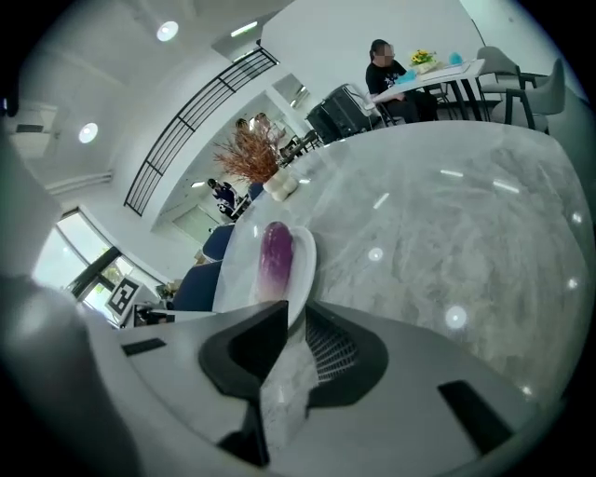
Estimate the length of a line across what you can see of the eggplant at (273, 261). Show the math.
Actual size ≈ 4.3 cm
Edge pixels: (260, 260), (290, 264)
Size in the image = √((290 - 260)² + (264 - 260)²) = 30 px
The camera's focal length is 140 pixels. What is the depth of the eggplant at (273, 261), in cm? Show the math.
Depth = focal length × actual size / size in the image = 140 × 4.3 / 30 = 20.1 cm
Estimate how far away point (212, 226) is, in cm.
625.1
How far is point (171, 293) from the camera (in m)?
2.368
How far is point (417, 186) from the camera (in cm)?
13.0
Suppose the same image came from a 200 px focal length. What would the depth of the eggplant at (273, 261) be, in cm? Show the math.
Depth = focal length × actual size / size in the image = 200 × 4.3 / 30 = 28.7 cm
